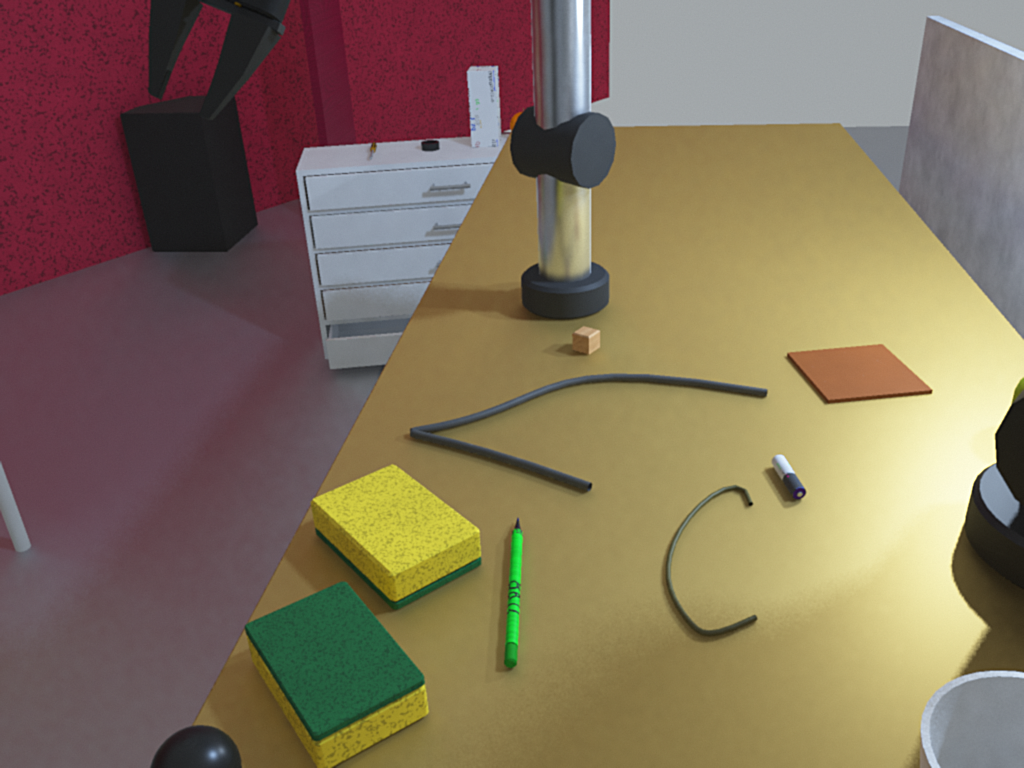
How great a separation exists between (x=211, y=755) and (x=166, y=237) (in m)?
3.207

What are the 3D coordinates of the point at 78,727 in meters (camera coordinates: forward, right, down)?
(1.417, -0.672, 0.533)

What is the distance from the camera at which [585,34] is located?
33.18 inches

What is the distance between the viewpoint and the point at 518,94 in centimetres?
488.0

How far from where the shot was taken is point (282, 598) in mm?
586

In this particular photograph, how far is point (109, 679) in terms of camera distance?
1504 millimetres

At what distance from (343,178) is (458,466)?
1.723 m

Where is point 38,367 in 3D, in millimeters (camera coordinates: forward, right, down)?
(2559, -1325, -46)

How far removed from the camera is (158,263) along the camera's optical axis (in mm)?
3274

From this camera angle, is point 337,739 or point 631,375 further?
point 631,375

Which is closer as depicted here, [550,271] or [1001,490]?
[1001,490]

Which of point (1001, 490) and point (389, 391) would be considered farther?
point (389, 391)

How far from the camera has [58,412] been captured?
7.616ft

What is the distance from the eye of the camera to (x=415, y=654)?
53.7 centimetres

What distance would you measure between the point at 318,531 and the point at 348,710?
19.1cm

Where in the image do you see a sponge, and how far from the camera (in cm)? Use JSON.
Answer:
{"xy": [336, 673], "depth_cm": 48.8}

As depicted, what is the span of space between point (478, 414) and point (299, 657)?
310 millimetres

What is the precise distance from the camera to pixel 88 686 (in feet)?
4.895
